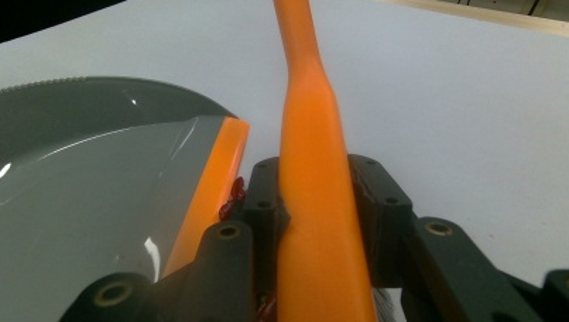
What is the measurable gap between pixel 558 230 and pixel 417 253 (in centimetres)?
13.0

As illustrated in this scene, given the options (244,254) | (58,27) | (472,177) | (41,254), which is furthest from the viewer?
(58,27)

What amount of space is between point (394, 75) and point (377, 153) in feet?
0.305

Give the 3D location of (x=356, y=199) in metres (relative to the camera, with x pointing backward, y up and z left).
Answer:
(-0.090, -0.011, -0.021)

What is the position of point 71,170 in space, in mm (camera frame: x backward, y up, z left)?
(-187, -6, 130)

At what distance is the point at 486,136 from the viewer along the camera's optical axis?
192mm

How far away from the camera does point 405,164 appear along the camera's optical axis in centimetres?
17.8

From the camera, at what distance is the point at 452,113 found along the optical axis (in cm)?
20.9

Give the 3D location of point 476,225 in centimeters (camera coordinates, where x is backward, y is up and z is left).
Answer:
(-14.8, -3.1, -9.4)

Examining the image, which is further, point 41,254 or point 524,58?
point 524,58

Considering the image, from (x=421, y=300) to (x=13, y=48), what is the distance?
1.365 feet

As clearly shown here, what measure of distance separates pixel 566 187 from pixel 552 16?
1320 mm

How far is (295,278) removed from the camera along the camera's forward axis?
72 mm

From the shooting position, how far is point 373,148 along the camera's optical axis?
0.616 ft

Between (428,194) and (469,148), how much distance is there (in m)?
0.049

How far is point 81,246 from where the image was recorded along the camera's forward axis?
146 millimetres

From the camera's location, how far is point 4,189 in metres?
0.178

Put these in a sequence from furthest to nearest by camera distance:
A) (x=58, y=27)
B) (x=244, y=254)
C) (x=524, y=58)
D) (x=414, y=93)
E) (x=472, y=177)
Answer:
(x=58, y=27) → (x=524, y=58) → (x=414, y=93) → (x=472, y=177) → (x=244, y=254)

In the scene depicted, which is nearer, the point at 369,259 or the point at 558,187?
the point at 369,259

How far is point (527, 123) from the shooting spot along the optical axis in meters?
0.199

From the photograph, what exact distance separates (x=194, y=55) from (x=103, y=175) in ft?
0.484

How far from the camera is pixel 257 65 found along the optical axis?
265 mm
